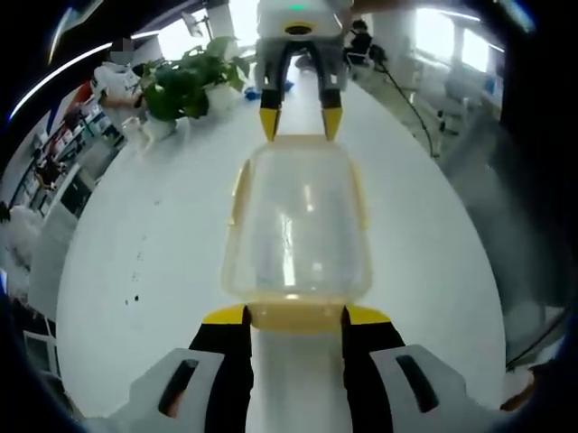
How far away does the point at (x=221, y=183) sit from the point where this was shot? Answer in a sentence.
The camera is separated from the point at (x=221, y=183) by 33.9 centimetres.
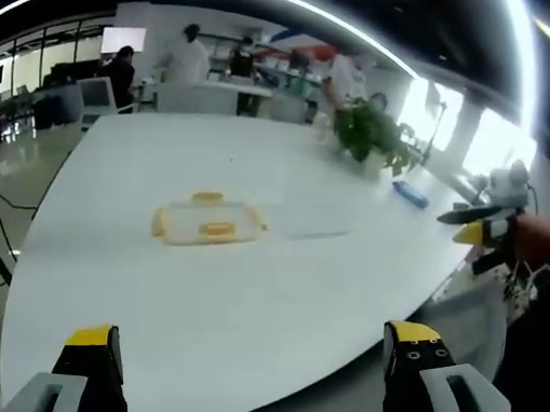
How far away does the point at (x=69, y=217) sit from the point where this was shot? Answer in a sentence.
The camera is separated from the point at (x=69, y=217) by 30.0 centimetres.
